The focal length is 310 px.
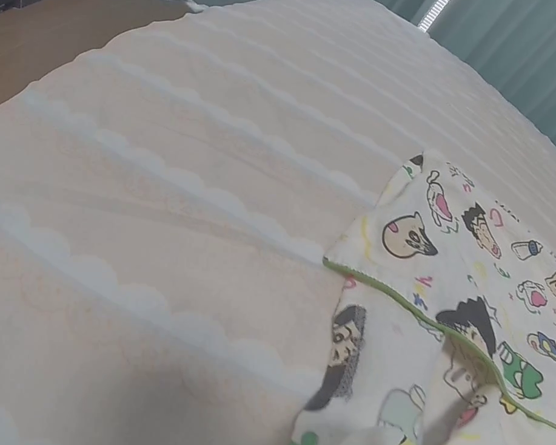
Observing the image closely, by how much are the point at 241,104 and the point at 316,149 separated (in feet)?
0.238

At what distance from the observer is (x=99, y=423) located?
10.2cm

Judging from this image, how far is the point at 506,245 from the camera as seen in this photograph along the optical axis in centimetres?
27.4

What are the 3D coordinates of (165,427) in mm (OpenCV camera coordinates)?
(-49, 76, 108)

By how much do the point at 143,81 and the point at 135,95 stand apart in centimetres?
2.2

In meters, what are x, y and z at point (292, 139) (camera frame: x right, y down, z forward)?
(0.010, -0.066, 0.258)

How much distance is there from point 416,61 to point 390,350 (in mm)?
648

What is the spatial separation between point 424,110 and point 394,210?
0.920 feet

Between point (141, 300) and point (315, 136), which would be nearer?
point (141, 300)

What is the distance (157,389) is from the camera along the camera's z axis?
0.117 m

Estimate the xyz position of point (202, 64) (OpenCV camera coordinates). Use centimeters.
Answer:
(-7.4, -14.7, 29.5)

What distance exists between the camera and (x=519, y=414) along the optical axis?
0.429ft

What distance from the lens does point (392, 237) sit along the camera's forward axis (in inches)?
7.82

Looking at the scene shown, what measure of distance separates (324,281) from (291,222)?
0.145 ft

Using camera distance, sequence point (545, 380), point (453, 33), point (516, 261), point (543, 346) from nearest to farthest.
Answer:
point (545, 380) → point (543, 346) → point (516, 261) → point (453, 33)

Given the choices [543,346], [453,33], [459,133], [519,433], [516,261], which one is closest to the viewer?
[519,433]

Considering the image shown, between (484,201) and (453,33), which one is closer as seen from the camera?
(484,201)

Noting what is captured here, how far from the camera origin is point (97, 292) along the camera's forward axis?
13.8cm

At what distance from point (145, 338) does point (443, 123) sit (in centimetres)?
45.4

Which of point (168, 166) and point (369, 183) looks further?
point (369, 183)

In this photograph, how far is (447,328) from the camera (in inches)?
6.09

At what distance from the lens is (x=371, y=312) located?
15.9cm

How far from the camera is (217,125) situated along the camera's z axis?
24.0cm
